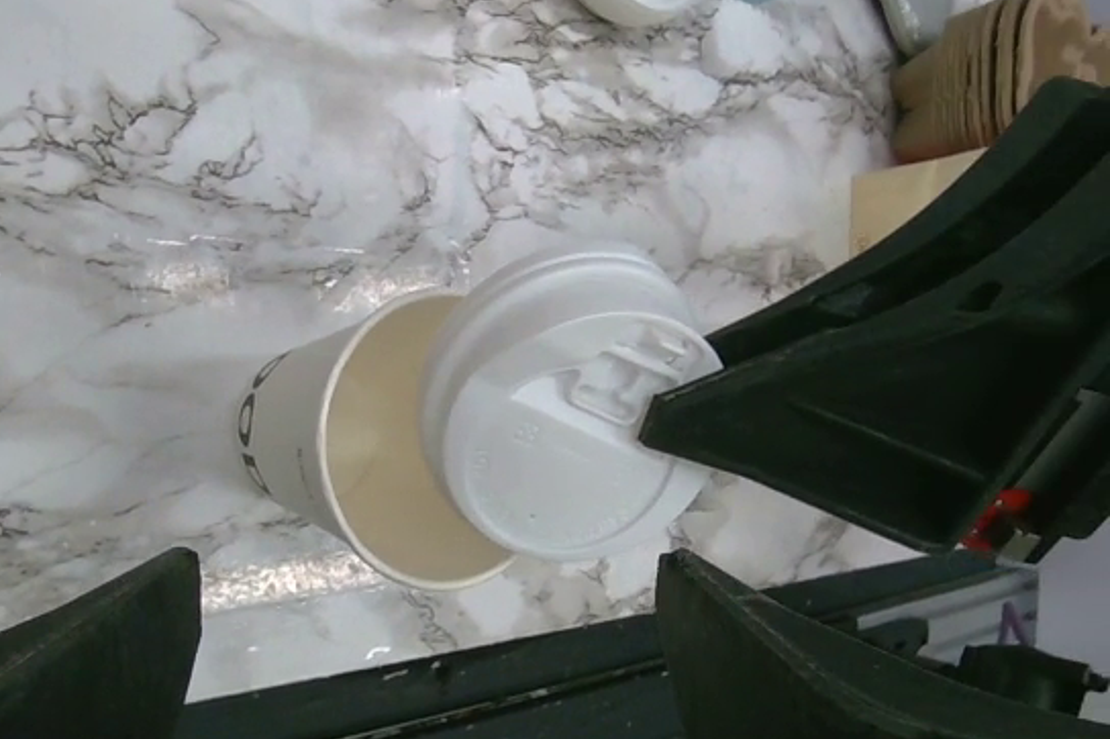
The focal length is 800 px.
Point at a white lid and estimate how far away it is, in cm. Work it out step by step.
Pixel: (553, 356)
Edges: (435, 474), (703, 340)
Size in the image = √((703 − 435)² + (474 − 340)²) = 300 px
True size ≈ 7.6 cm
Depth = focal length × true size ÷ size in the image = 800 × 7.6 ÷ 300 = 20.3 cm
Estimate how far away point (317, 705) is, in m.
0.342
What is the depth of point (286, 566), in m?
0.326
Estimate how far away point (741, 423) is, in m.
0.201
